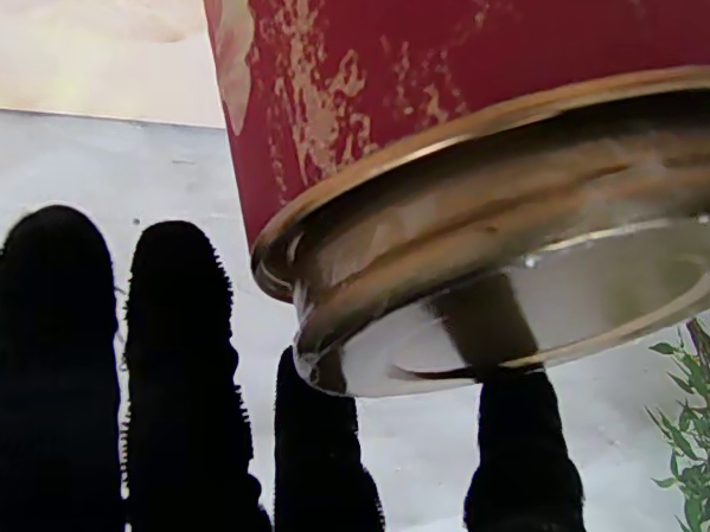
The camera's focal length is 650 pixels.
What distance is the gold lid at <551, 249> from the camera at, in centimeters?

8.8 cm

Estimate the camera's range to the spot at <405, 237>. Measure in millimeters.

91 mm

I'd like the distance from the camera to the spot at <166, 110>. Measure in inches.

13.2 in

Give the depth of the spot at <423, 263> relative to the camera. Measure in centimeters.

9.0 cm

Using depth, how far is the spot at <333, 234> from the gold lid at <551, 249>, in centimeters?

3.0 cm

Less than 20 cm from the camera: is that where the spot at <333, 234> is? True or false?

true

